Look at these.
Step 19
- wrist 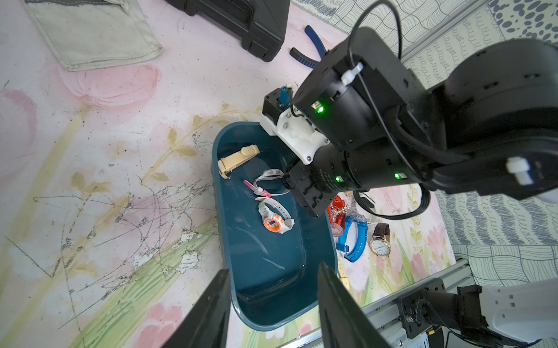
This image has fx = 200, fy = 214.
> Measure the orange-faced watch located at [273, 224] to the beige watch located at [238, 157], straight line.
Just about 10.7 cm.
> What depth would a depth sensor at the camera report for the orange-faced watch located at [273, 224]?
Looks like 29.8 cm.
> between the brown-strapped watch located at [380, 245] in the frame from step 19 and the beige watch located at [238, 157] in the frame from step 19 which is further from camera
The farther one is the brown-strapped watch.
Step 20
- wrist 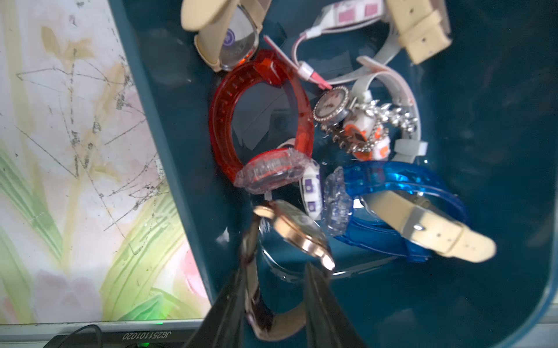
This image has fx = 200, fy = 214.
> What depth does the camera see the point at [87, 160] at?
I'd estimate 15.4 cm.
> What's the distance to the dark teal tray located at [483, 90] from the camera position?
The camera is 10.2 cm from the dark teal tray located at [483, 90].
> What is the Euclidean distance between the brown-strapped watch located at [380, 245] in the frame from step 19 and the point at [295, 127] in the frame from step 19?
About 32.4 cm, straight-line.
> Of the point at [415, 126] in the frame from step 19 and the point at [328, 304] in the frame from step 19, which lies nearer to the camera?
The point at [328, 304] in the frame from step 19 is in front.
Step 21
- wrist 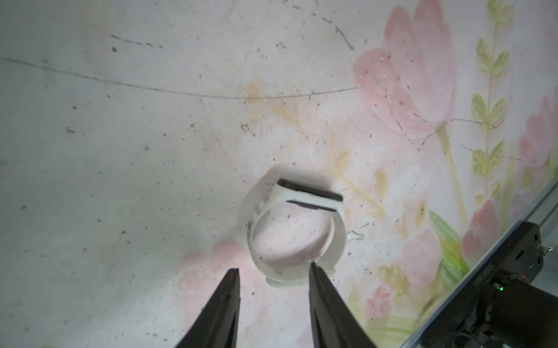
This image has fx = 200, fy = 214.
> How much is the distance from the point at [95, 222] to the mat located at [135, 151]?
The distance is about 3.9 cm.
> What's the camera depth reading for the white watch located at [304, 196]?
About 11.3 cm.
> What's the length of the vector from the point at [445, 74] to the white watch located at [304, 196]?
~16.6 cm
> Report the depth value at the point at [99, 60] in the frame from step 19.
I'd say 26.0 cm.
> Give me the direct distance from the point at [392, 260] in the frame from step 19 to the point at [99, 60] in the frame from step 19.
I get 63.6 cm.
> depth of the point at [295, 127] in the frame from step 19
About 24.6 cm from the camera.
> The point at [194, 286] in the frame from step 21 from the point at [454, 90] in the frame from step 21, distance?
Straight line: 25.2 cm.
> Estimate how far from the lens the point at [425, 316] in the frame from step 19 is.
About 42.6 cm from the camera.
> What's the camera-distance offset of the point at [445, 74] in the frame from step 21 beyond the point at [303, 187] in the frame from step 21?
5.0 cm behind.
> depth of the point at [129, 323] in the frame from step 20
Around 18.4 cm.
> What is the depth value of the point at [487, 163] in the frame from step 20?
10.7 cm from the camera.
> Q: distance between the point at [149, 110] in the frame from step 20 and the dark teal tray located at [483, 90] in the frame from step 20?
About 16.3 cm, straight-line.
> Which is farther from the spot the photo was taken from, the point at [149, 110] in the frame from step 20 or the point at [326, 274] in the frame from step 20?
I think the point at [326, 274] in the frame from step 20.
